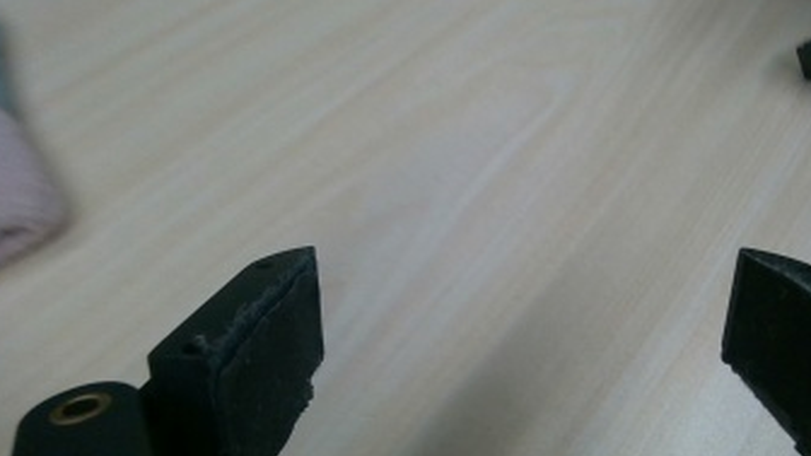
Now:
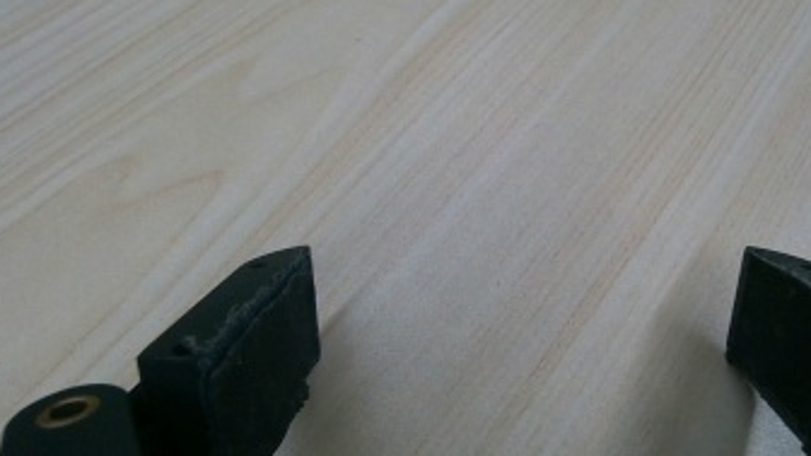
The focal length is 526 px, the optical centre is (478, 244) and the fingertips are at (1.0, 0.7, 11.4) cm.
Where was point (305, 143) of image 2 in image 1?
[402, 264]
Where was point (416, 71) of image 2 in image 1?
[481, 208]
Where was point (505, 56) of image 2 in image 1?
[545, 201]
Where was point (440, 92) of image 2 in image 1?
[498, 228]
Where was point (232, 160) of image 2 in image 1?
[352, 273]
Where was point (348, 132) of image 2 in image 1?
[433, 257]
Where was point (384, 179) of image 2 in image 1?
[459, 297]
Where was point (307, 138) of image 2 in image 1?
[404, 260]
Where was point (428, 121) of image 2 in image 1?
[490, 252]
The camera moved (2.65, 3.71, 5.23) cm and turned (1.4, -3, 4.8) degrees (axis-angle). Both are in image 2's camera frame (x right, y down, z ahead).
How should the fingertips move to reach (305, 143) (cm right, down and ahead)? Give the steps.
In image 1: (402, 264)
Lens distortion: small
Corrected for the turn = (402, 264) rotated by (-1.4, 3, -4.8) degrees = (432, 282)
Parallax in y = 282 - 143 = 139 px
Pixels from centre = 282 - 244 = 38 px
Depth = (focal length * move down - pixels from centre * move ahead) / parallax = (526 * 3.71 - 38 * 5.23) / 139 = (1951.46 - 198.74) / 139 = 1752.72 / 139 = 12.6 cm
Right of the camera = (x - centre x) * depth / focal length = (305 - 478) * 12.6 / 526 = -4.1 cm
Down from the camera = (y - centre y) * depth / focal length = (143 - 244) * 12.6 / 526 = -2.4 cm
Offset = (right, down, depth) - fingertips = (-4.1, -2.4, 12.6) - (1.0, 0.7, 11.4) = (-5.1, -3.1, 1.2) cm
Between the fingers? no
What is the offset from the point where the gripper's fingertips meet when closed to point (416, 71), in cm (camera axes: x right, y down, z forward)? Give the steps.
In image 1: (481, 208)
Lens distortion: small
Corrected for the turn = (481, 208) rotated by (-1.4, 3, -4.8) degrees = (506, 220)
Parallax in y = 220 - 71 = 149 px
Pixels from centre = 220 - 244 = -24 px
Depth = (focal length * move down - pixels from centre * move ahead) / parallax = (526 * 3.71 - (-24) * 5.23) / 149 = (1951.46 - (-125.52)) / 149 = 2076.98 / 149 = 13.9 cm
Right of the camera = (x - centre x) * depth / focal length = (416 - 478) * 13.9 / 526 = -1.6 cm
Down from the camera = (y - centre y) * depth / focal length = (71 - 244) * 13.9 / 526 = -4.6 cm
Offset = (right, down, depth) - fingertips = (-1.6, -4.6, 13.9) - (1.0, 0.7, 11.4) = (-2.6, -5.3, 2.5) cm
Between the fingers? no
